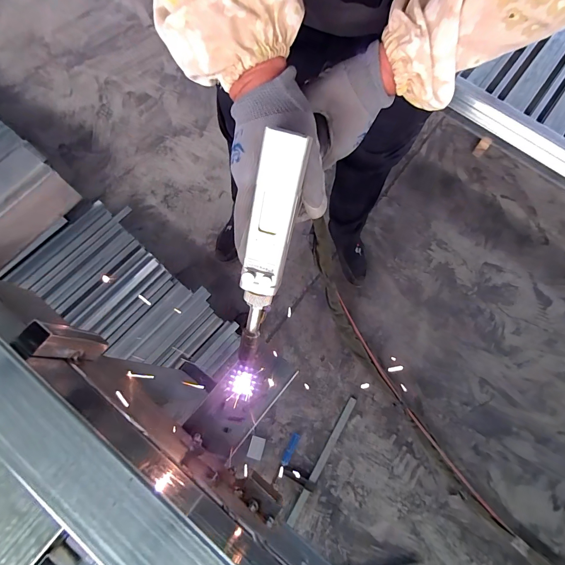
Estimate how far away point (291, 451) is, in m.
0.962
